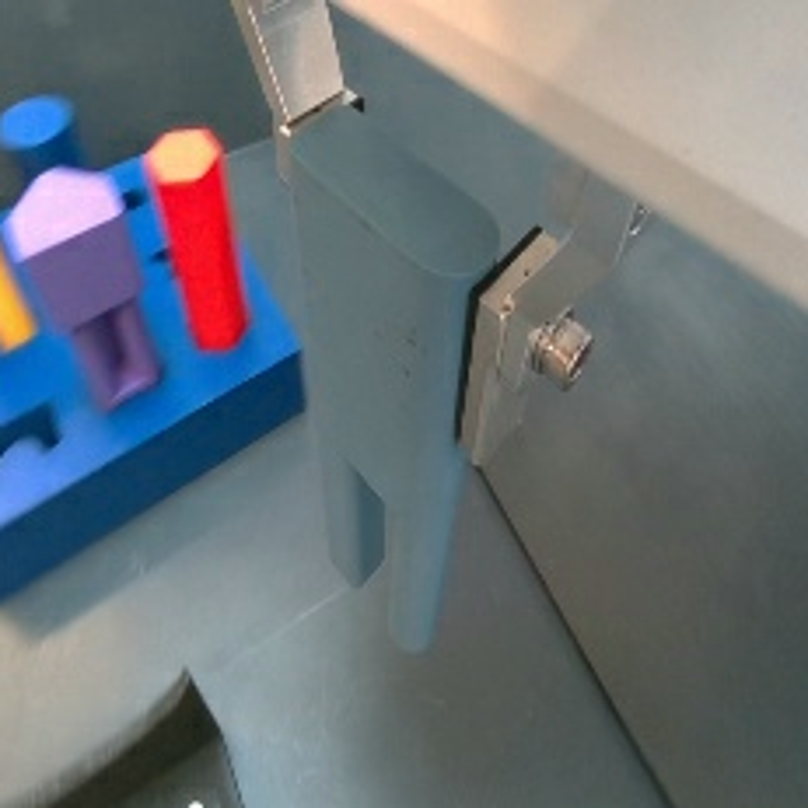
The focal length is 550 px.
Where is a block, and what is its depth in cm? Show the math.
Pixel: (183, 169)
Opposite edges: (173, 246), (231, 232)
Size in the image = √((231 - 173)² + (246 - 232)²) = 60 px
Actual size ≈ 3.4 cm
Distance = focal length × actual size / size in the image = 550 × 3.4 / 60 = 31.2 cm
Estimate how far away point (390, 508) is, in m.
0.170
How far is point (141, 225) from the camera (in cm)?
43.3
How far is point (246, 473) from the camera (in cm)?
39.1
